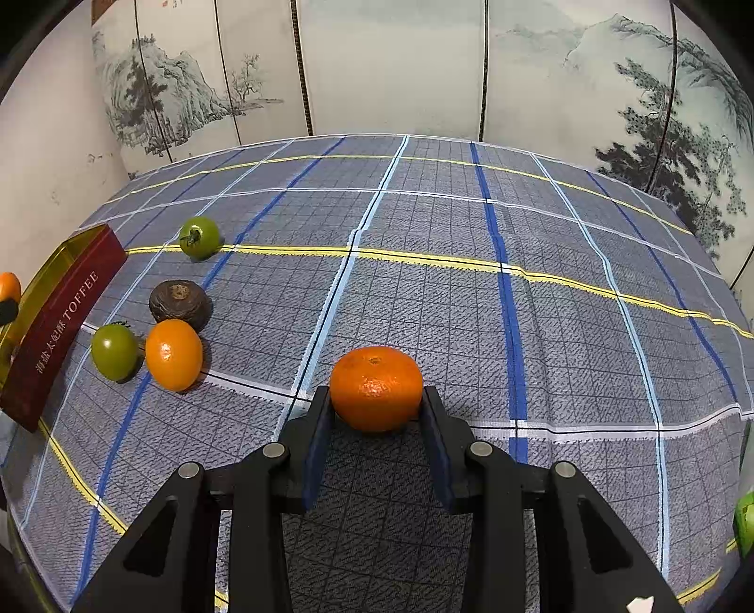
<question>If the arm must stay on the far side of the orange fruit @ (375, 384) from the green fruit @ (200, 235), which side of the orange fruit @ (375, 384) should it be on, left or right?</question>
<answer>right</answer>
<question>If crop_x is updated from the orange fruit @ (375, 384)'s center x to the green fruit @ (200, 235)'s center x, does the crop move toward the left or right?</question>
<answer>left</answer>
